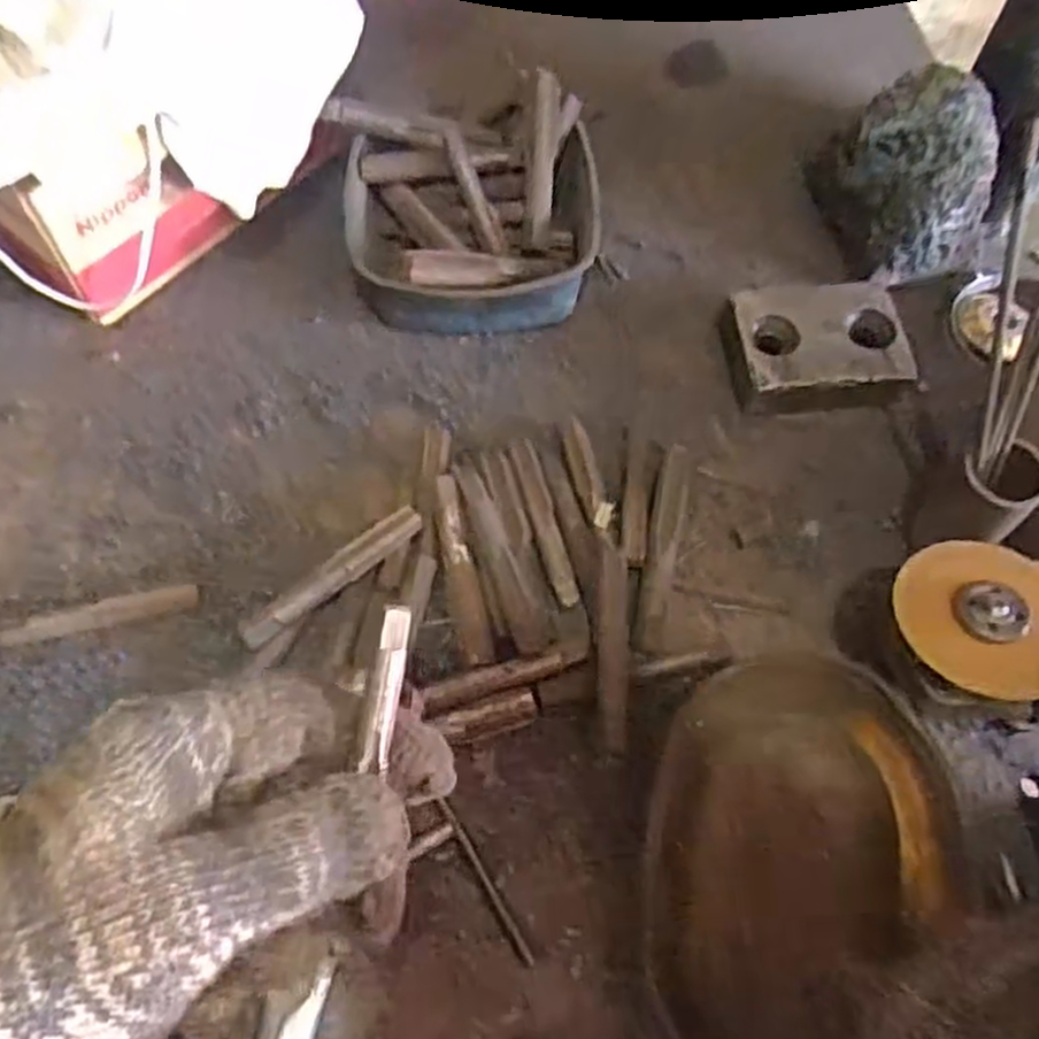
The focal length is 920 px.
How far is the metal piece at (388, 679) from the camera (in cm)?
27.5
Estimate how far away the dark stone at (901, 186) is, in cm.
56.4
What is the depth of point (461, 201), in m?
0.530
